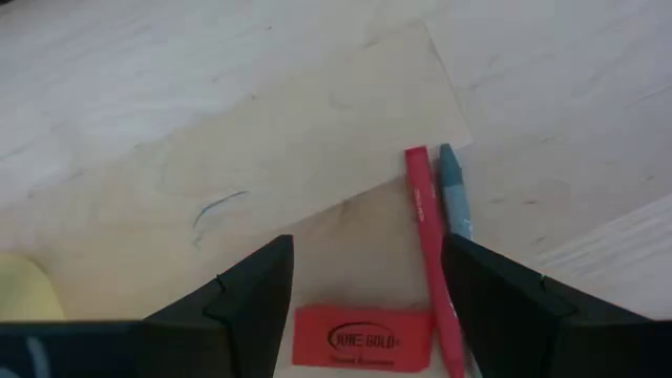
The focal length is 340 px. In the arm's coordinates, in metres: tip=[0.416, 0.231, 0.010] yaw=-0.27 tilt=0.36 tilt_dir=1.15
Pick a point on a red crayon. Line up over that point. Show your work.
Red crayon: pixel (426, 252)
Going straight down, the gripper lands at: (364, 245)
Offset right in the picture ≈ 0.023 m
Offset up in the picture ≈ -0.003 m
Picture right, in the arm's axes = (cos(yaw), sin(yaw)) = (cos(-0.27), sin(-0.27)) = (0.964, -0.267)
Picture up, in the arm's axes = (-sin(yaw), cos(yaw)) = (0.267, 0.964)
Move = offset right · picture right + offset up · picture up = 0.023 · (0.964, -0.267) + (-0.003) · (0.267, 0.964) = (0.021, -0.009) m
Goal = tip + move = (0.416, 0.231) + (0.021, -0.009) = (0.437, 0.222) m
Length of the move = √(0.021² + (-0.009)²) = 0.023 m
Already lined up (within 0.02 m)? 0.023 ≥ 0.02, so no
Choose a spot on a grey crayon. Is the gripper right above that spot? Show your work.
Grey crayon: pixel (453, 194)
Going straight down, the gripper lands at: (364, 245)
Offset right in the picture ≈ 0.030 m
Offset up in the picture ≈ 0.018 m
Picture right, in the arm's axes = (cos(yaw), sin(yaw)) = (cos(-0.27), sin(-0.27)) = (0.964, -0.267)
Picture up, in the arm's axes = (-sin(yaw), cos(yaw)) = (0.267, 0.964)
Move = offset right · picture right + offset up · picture up = 0.030 · (0.964, -0.267) + 0.018 · (0.267, 0.964) = (0.034, 0.009) m
Goal = tip + move = (0.416, 0.231) + (0.034, 0.009) = (0.450, 0.240) m
Length of the move = √(0.034² + 0.009²) = 0.035 m
Lined up (within 0.02 m)? 0.035 ≥ 0.02, so no
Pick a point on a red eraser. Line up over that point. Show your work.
Red eraser: pixel (361, 338)
Going straight down, the gripper lands at: (364, 245)
Offset right in the picture ≈ -0.001 m
Offset up in the picture ≈ -0.034 m
Picture right, in the arm's axes = (cos(yaw), sin(yaw)) = (cos(-0.27), sin(-0.27)) = (0.964, -0.267)
Picture up, in the arm's axes = (-sin(yaw), cos(yaw)) = (0.267, 0.964)
Move = offset right · picture right + offset up · picture up = -0.001 · (0.964, -0.267) + (-0.034) · (0.267, 0.964) = (-0.010, -0.033) m
Goal = tip + move = (0.416, 0.231) + (-0.010, -0.033) = (0.406, 0.198) m
Length of the move = √((-0.010)² + (-0.033)²) = 0.034 m
Already lined up (within 0.02 m)? 0.034 ≥ 0.02, so no
